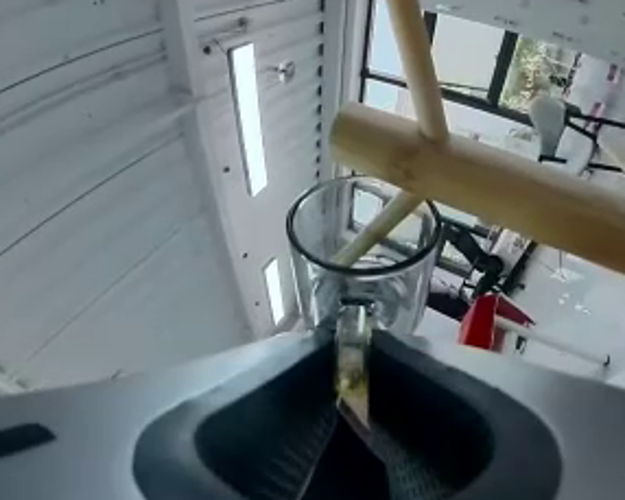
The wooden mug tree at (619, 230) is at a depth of 0.2 feet.
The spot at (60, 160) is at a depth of 5.0 feet.
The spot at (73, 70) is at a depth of 4.4 feet.
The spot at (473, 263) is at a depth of 12.9 feet.
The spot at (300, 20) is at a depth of 8.4 feet.
